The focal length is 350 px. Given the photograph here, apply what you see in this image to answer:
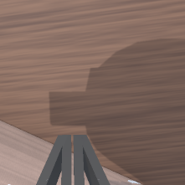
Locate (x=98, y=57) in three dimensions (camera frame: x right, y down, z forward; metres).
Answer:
(0.003, -0.018, 0.179)

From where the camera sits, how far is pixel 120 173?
0.712 ft

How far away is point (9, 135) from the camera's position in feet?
0.621

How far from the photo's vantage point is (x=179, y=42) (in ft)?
0.578

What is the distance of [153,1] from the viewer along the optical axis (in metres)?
0.166

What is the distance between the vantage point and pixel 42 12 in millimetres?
166

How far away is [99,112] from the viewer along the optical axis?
19.5 centimetres

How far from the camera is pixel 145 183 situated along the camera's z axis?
0.726 ft

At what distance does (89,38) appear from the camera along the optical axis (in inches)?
6.84

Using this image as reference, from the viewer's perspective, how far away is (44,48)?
0.175 metres
